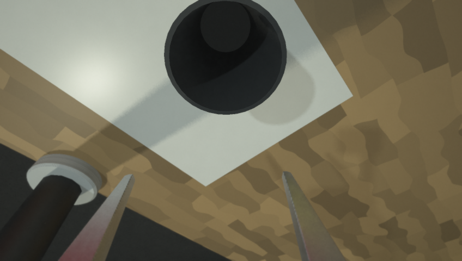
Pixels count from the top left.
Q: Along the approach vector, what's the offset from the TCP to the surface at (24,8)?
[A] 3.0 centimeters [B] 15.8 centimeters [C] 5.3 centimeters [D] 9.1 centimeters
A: [B] 15.8 centimeters
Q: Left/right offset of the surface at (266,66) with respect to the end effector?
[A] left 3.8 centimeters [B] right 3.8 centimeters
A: [B] right 3.8 centimeters
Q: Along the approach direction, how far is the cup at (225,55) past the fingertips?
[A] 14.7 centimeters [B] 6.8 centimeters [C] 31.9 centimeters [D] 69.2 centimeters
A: [A] 14.7 centimeters
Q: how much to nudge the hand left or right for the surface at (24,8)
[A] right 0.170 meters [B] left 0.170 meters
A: [B] left 0.170 meters
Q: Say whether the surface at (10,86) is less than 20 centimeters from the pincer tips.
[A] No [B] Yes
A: [A] No
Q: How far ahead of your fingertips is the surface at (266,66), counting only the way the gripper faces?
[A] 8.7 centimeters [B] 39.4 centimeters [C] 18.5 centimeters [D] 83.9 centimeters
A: [A] 8.7 centimeters
